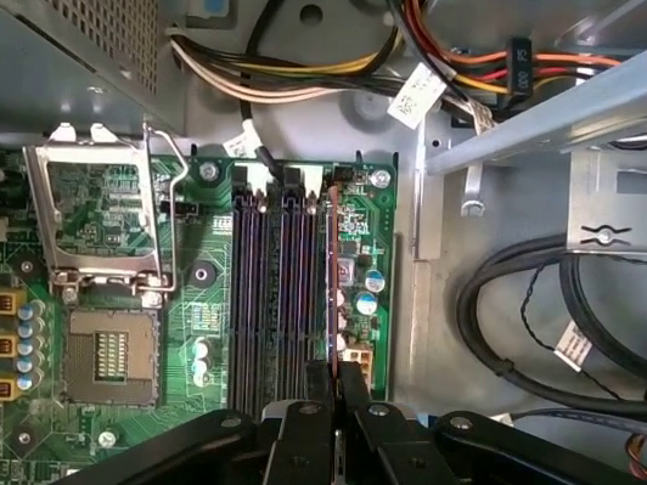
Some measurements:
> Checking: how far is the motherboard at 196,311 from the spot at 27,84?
Around 108 millimetres
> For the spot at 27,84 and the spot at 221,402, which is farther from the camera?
The spot at 221,402
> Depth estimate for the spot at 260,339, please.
Around 199 millimetres
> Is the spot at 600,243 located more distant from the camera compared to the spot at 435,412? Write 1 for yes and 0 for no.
0
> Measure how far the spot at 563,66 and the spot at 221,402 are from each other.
Around 195 millimetres
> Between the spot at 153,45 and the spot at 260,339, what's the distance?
Around 119 millimetres
